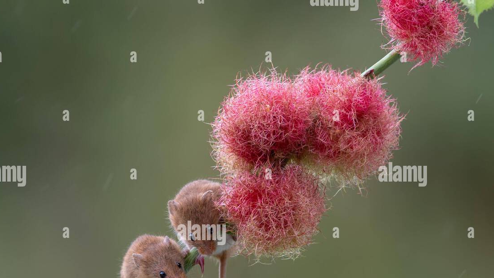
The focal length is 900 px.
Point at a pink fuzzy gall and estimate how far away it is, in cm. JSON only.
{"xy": [348, 124], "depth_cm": 35.8}
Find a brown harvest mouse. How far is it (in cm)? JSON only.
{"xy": [205, 238], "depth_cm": 37.8}
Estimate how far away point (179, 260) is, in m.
0.399
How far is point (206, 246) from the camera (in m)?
0.378
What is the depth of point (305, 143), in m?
0.361
